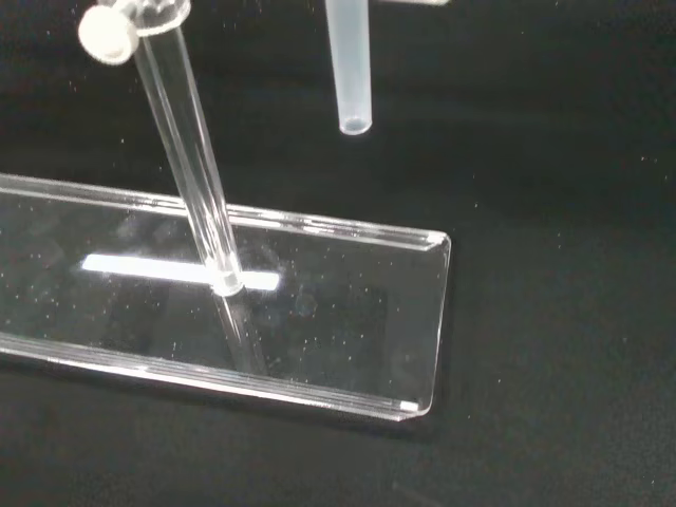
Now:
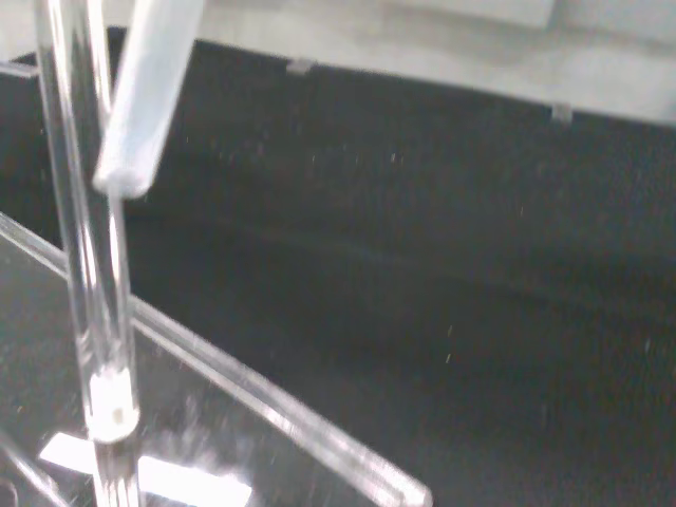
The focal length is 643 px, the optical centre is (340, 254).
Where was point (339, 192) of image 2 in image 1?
hidden
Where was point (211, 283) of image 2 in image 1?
[268, 192]
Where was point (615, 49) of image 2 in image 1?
out of view
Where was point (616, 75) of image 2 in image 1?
out of view
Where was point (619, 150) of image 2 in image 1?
out of view
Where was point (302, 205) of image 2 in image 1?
[320, 86]
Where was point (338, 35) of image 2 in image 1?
out of view
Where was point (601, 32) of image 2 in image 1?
out of view
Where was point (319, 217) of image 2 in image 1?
hidden
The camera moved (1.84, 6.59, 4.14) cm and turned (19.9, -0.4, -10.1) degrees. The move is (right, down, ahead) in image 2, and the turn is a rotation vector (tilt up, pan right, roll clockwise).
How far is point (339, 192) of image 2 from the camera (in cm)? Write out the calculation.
Same point in image 1: hidden, so can't triangulate
Depth by eye ~ 38.9 cm
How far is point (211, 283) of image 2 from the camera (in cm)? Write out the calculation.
Same point in image 1: (268, 192)
Lens distortion: small
Without the rotation = (268, 192) rotated by (-19.9, 0.4, 10.1) degrees = (263, 406)
Parallax in y = 406 - 283 = 123 px
Pixels from centre = 406 - 254 = 152 px
Depth = (focal length * move down - pixels from centre * move ahead) / parallax = (643 * 6.59 - 152 * 4.14) / 123 = (4237.37 - 629.28) / 123 = 3608.09 / 123 = 29.3 cm
